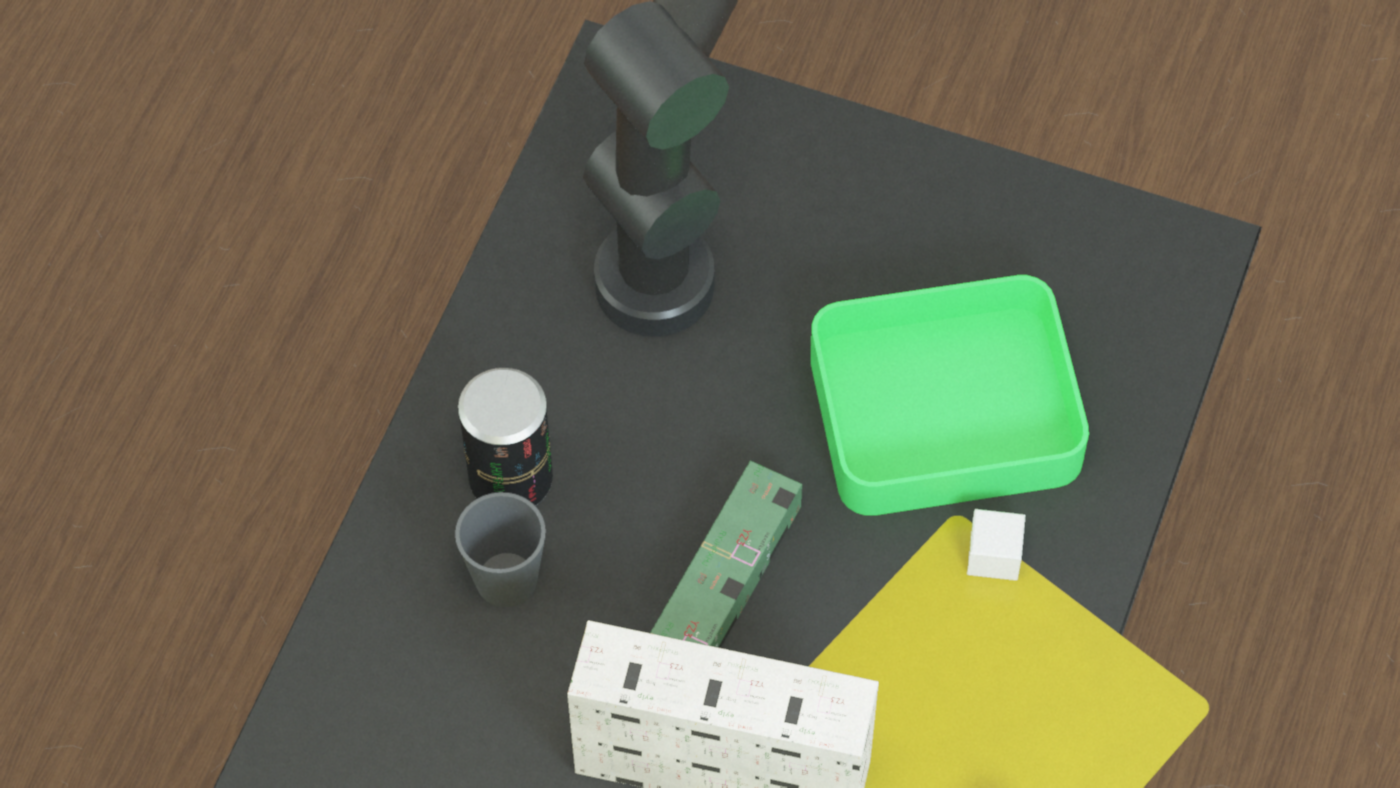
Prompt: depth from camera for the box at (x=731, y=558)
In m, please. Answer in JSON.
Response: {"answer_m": 2.46}

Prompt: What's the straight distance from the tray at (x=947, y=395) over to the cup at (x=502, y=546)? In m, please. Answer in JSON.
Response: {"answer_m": 0.38}

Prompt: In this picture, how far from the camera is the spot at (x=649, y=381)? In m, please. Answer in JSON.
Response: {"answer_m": 2.58}

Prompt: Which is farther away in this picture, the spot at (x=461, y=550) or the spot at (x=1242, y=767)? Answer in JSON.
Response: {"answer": "spot at (x=1242, y=767)"}

